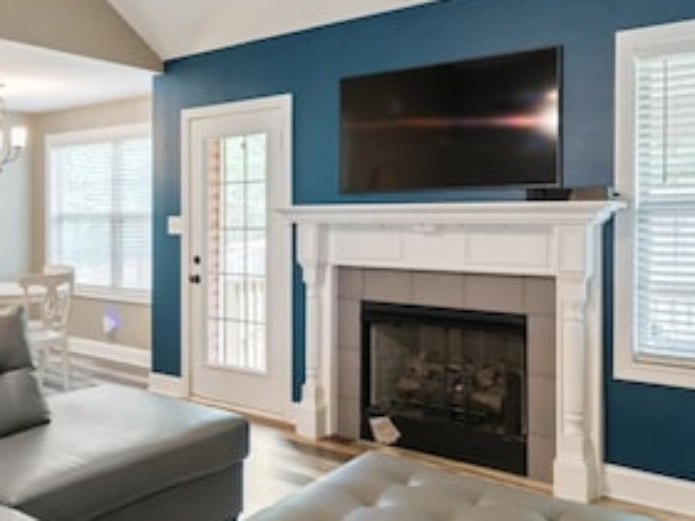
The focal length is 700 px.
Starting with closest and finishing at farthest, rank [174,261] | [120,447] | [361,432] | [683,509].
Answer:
[120,447] → [683,509] → [361,432] → [174,261]

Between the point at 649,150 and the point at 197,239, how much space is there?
110 inches

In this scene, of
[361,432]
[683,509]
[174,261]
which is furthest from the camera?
[174,261]

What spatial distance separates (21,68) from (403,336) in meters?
3.16

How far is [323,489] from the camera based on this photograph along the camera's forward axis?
7.15 feet

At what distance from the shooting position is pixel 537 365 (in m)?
3.85

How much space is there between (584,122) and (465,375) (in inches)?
57.5

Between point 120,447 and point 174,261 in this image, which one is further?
point 174,261

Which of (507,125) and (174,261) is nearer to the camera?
(507,125)

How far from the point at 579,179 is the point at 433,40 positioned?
109 cm

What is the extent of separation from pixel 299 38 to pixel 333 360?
2.04 m

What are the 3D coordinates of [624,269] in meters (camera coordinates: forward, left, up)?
(3.69, -1.24, -0.03)

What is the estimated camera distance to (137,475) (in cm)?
231

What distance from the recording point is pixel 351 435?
14.1ft

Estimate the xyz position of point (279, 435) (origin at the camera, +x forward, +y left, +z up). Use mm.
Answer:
(4285, 438, -1043)

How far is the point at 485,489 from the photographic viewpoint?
229 centimetres

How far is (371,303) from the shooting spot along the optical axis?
429 cm

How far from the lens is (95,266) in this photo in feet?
21.0

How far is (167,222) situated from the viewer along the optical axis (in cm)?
511

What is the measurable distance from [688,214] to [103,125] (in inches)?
184

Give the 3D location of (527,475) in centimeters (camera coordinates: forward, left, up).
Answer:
(388, -84, -106)

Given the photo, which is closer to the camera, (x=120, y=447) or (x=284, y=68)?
(x=120, y=447)

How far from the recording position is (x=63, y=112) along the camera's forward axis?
6454 mm
